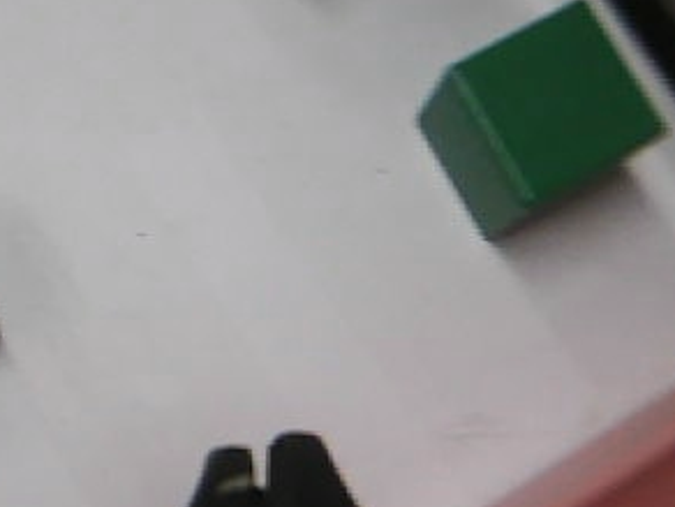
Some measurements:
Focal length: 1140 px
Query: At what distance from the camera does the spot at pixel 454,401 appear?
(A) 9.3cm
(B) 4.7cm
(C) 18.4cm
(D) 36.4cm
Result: D
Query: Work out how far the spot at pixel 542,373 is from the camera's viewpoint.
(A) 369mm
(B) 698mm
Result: A
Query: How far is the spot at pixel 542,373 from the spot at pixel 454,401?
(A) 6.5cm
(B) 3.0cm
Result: B
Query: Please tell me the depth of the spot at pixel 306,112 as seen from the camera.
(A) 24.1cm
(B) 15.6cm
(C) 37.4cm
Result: C
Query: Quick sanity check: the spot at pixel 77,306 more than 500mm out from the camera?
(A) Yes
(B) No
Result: B
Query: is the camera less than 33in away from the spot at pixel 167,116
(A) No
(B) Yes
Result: B
